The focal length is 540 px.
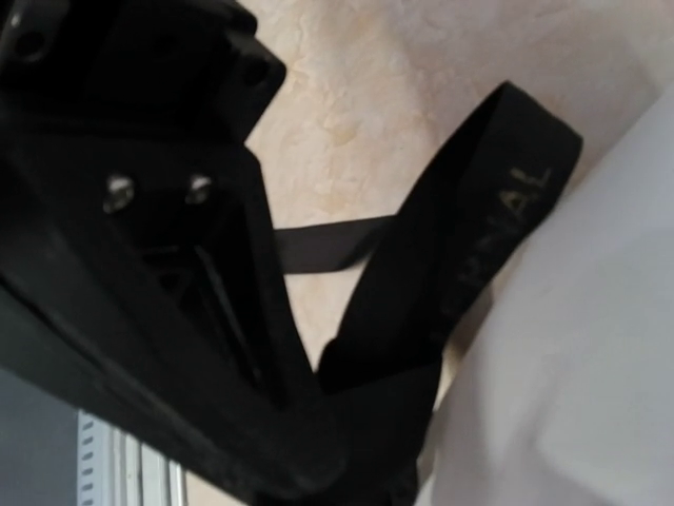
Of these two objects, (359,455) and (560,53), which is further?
(560,53)

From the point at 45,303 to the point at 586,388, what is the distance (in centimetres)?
9.5

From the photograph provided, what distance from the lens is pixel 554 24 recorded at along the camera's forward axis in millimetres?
204

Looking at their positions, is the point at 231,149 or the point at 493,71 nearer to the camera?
the point at 231,149

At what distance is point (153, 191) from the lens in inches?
3.77

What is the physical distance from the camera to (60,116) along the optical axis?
0.281ft

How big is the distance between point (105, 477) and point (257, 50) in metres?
0.314

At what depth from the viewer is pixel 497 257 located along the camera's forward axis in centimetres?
13.3

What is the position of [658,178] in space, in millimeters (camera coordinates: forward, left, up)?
(90, -61, 14)

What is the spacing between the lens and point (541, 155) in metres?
0.129

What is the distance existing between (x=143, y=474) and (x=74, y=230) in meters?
0.271

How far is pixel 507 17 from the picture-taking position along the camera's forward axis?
0.726 feet

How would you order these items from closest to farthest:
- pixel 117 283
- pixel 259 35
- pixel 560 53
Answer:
pixel 117 283
pixel 560 53
pixel 259 35

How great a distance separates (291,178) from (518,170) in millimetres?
176

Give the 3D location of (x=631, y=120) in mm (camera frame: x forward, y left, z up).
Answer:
(171, -105, 47)

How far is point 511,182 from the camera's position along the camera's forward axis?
0.129m

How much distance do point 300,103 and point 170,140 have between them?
210 millimetres

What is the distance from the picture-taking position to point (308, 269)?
10.14 inches

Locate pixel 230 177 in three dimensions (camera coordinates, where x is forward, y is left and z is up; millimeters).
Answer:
(114, 22, 16)

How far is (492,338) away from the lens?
109mm

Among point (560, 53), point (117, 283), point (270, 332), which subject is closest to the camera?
point (117, 283)

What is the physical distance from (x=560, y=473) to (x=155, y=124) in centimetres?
10.7
